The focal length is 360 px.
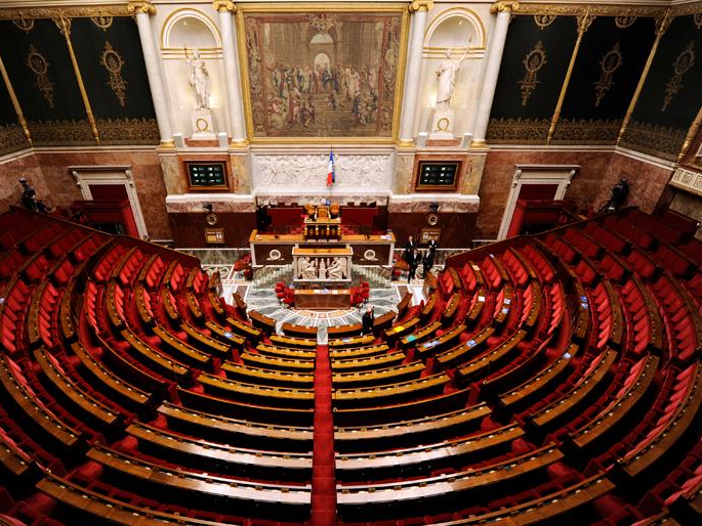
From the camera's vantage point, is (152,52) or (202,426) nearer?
(202,426)

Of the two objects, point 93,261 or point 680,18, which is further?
point 680,18

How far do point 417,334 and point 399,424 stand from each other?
11.0 ft

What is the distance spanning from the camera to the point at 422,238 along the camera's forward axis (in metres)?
15.1

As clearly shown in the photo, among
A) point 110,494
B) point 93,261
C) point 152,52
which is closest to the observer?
point 110,494

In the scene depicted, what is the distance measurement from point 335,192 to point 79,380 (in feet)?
36.0

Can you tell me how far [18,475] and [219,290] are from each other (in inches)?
329

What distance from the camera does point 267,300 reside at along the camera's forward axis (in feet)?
39.4

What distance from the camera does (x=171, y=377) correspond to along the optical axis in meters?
6.42

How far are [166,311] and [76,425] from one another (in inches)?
150

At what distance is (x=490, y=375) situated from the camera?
6.92 m

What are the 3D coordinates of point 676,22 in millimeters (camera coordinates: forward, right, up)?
(12692, 10443, 7818)

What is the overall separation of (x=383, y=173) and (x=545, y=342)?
369 inches

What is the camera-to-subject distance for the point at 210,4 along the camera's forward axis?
455 inches

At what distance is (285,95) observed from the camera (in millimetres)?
12981

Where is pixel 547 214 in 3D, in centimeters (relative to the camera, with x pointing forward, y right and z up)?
(1555, 794, 199)

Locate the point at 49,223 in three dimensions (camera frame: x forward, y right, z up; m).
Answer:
(11.29, -10.26, 1.34)

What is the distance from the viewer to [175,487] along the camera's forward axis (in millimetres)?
4081

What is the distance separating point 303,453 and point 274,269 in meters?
9.27

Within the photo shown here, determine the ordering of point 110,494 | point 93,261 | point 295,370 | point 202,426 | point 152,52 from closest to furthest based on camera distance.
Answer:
point 110,494, point 202,426, point 295,370, point 93,261, point 152,52

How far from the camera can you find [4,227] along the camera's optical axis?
416 inches

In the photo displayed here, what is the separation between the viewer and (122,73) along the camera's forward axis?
12111mm
